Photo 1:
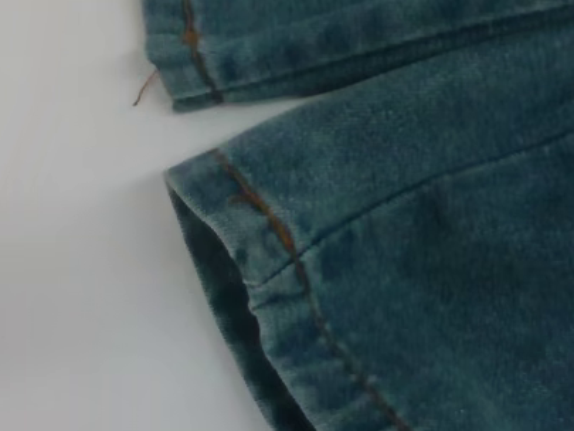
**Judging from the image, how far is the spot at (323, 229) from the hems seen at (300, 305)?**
approx 2.2cm

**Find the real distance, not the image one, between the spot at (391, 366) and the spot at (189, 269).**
approx 6.7cm

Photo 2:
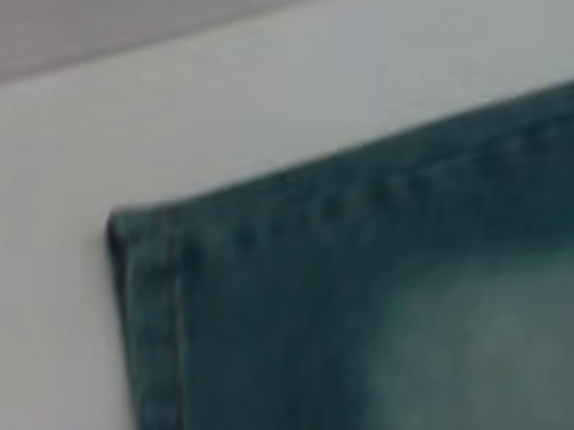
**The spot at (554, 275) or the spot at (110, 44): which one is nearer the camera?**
Should be the spot at (554, 275).

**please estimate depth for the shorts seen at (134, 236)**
Close to 37.6cm.

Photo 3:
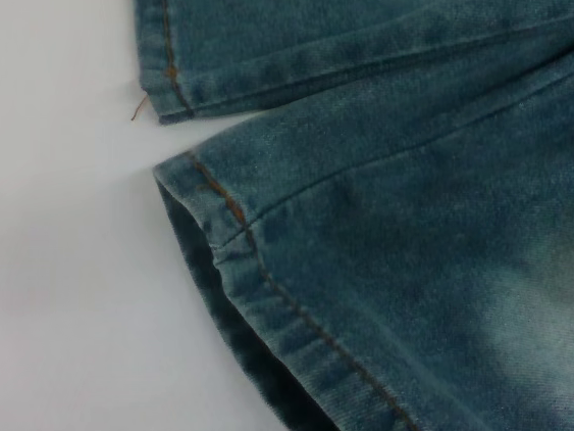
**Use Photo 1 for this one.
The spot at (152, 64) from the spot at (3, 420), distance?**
Straight line: 11.3cm.

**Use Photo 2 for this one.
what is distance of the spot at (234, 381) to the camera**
It's roughly 33.4cm from the lens.

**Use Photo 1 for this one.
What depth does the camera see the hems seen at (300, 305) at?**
23.9cm or so.

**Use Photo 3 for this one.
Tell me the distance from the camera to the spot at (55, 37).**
Looks like 27.7cm.

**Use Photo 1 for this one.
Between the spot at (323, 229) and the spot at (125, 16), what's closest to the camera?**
The spot at (323, 229), it seems.

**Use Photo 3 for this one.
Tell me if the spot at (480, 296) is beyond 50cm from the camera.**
no

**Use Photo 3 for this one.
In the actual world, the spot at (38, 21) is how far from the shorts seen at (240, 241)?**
Around 13.9cm.

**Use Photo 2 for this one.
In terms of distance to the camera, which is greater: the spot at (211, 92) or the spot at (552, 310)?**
I think the spot at (211, 92).

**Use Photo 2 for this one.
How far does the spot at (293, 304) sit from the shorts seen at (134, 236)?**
Approximately 7.0cm.

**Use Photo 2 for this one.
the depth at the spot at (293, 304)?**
35.2cm from the camera.

